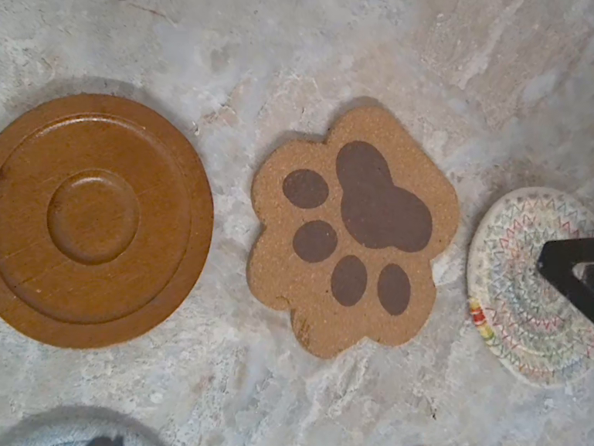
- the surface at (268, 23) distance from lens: 27.7 cm
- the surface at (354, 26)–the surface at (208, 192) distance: 12.6 cm
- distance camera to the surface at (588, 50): 35.1 cm
